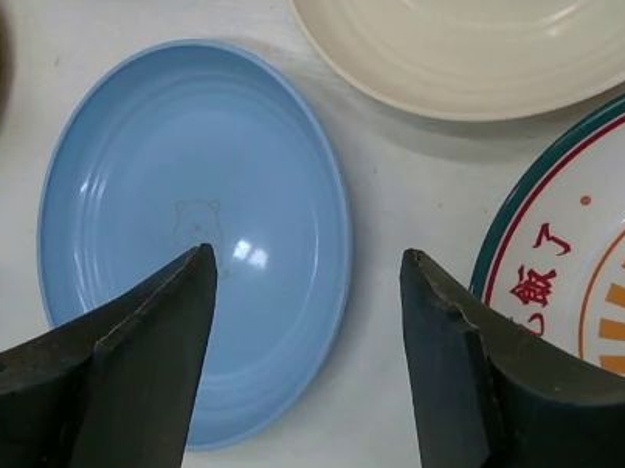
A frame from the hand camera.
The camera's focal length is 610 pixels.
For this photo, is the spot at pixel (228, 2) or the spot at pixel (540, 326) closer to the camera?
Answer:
the spot at pixel (540, 326)
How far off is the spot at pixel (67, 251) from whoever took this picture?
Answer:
35.6 cm
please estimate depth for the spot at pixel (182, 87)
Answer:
31.9 cm
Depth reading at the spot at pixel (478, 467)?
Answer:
7.4 cm
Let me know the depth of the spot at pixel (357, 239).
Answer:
28.0 cm
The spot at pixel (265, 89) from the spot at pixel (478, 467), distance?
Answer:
23.6 cm
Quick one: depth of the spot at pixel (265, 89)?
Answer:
28.5 cm
